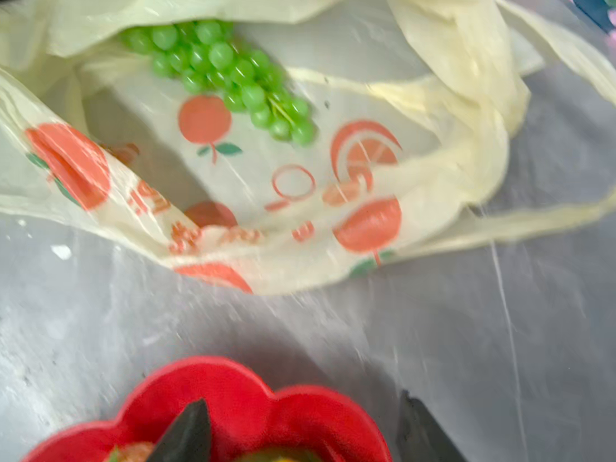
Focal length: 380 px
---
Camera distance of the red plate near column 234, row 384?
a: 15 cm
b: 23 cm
b
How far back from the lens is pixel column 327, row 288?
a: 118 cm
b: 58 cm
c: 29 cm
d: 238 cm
c
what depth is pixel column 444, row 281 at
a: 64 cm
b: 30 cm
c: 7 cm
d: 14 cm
b
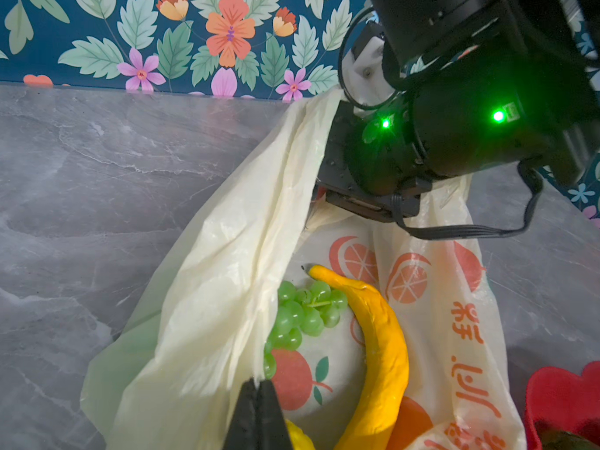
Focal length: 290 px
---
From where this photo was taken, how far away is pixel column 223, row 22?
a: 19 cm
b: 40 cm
b
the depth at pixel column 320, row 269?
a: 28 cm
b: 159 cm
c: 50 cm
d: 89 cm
a
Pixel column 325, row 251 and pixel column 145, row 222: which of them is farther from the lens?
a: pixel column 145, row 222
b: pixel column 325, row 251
b
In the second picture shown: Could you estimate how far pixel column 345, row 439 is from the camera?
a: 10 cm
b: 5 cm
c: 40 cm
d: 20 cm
d
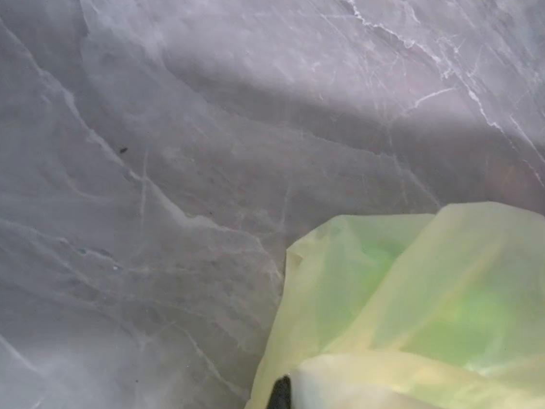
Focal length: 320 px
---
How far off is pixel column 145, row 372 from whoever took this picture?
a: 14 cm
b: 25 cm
a
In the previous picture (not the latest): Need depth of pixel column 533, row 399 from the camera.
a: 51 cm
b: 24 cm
b
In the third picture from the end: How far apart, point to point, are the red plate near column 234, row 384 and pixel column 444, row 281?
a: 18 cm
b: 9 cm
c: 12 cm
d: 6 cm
a
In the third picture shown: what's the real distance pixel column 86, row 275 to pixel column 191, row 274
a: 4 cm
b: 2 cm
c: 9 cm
a
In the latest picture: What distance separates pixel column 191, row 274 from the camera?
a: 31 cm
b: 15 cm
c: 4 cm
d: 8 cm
b
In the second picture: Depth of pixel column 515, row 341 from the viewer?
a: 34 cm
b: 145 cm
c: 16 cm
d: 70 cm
a
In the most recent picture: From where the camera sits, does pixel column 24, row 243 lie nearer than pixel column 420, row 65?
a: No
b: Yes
b
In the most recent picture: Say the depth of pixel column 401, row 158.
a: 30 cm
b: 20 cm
b
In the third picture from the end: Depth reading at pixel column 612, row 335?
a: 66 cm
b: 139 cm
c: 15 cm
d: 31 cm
d
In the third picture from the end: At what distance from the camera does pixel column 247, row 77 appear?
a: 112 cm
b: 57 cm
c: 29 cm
c
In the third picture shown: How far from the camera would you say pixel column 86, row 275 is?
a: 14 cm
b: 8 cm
a
